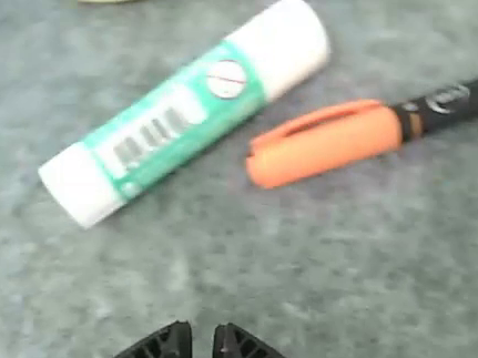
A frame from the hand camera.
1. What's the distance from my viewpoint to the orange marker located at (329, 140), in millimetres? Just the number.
132
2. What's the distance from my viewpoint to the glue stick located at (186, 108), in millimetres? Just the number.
126
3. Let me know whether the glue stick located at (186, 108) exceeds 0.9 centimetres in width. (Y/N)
Y.
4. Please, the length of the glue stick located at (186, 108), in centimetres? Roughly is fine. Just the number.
8
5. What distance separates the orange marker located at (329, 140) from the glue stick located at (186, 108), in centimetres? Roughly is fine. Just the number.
4
